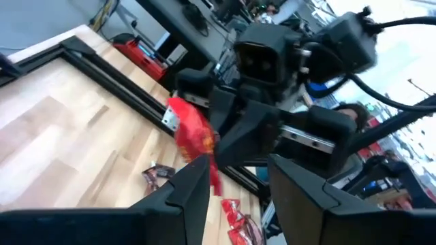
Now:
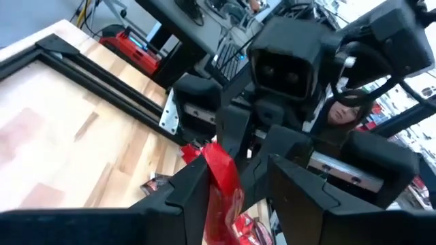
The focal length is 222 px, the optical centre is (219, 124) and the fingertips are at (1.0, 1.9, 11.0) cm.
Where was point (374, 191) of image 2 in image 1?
[329, 152]
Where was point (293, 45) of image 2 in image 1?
[265, 39]
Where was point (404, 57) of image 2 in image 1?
[352, 55]
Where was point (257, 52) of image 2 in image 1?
[241, 48]
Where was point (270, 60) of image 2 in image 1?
[250, 53]
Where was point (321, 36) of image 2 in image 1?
[285, 34]
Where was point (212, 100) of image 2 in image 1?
[207, 89]
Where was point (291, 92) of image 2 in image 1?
[266, 79]
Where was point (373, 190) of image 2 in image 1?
[328, 152]
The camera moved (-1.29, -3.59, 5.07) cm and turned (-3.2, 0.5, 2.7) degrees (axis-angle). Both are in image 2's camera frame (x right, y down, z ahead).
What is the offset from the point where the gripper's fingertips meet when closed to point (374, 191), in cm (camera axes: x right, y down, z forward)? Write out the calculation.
In image 1: (329, 152)
Lens distortion: small
Corrected for the turn = (329, 152) rotated by (3.2, -0.5, -2.7) degrees = (327, 134)
Shift in y = 134 - 191 = -57 px
Pixels from centre = 134 - 124 = 10 px
Depth = (focal length × move down - pixels from centre × move ahead) / shift = (222 × (-3.59) - 10 × 5.07) / (-57) = (-796.98 - 50.7) / (-57) = -847.68 / (-57) = 14.9 cm
Right of the camera = (x - centre x) × depth / focal length = (374 - 219) × 14.9 / 222 = 10.4 cm
Down from the camera = (y - centre y) × depth / focal length = (191 - 124) × 14.9 / 222 = 4.5 cm
Offset = (right, down, depth) - fingertips = (10.4, 4.5, 14.9) - (1.0, 1.9, 11.0) = (9.4, 2.6, 3.9) cm
Would closing now pinch that exact spot? no
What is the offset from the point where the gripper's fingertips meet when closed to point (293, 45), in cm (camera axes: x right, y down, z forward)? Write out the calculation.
In image 1: (265, 39)
Lens distortion: small
Corrected for the turn = (265, 39) rotated by (3.2, -0.5, -2.7) degrees = (260, 23)
Shift in x = 260 - 293 = -33 px
Pixels from centre = 260 - 219 = 41 px
Depth = (focal length × move right - pixels from centre × move ahead) / shift = (222 × (-1.29) - 41 × 5.07) / (-33) = (-286.38 - 207.87) / (-33) = -494.25 / (-33) = 15.0 cm
Right of the camera = (x - centre x) × depth / focal length = (293 - 219) × 15.0 / 222 = 5.0 cm
Down from the camera = (y - centre y) × depth / focal length = (45 - 124) × 15.0 / 222 = -5.3 cm
Offset = (right, down, depth) - fingertips = (5.0, -5.3, 15.0) - (1.0, 1.9, 11.0) = (4.0, -7.2, 4.0) cm
Would closing now pinch that exact spot? no
